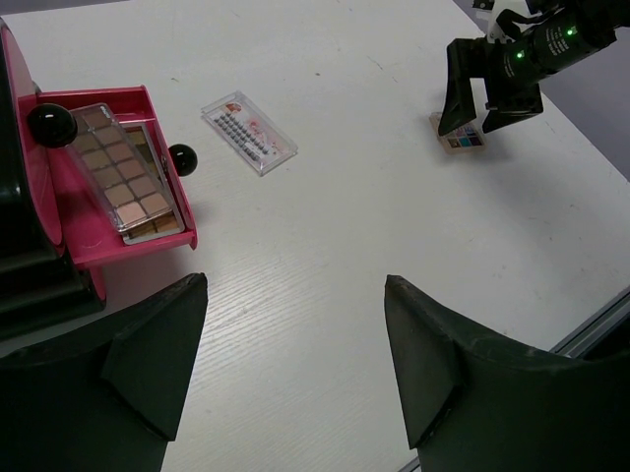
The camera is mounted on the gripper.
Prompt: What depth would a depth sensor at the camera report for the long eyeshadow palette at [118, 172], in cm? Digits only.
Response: 33.6

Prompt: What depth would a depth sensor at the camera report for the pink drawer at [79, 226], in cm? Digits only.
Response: 31.7

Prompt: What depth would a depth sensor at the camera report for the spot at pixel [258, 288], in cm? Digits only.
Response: 40.8

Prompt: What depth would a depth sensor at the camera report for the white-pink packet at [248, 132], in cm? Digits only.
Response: 49.7

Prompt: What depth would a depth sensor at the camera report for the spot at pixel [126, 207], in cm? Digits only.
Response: 32.3

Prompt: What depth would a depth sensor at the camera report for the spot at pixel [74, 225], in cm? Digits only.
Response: 31.6

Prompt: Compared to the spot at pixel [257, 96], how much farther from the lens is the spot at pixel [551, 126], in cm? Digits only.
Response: 11.4

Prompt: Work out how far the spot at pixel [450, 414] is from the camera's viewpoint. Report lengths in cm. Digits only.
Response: 8.0

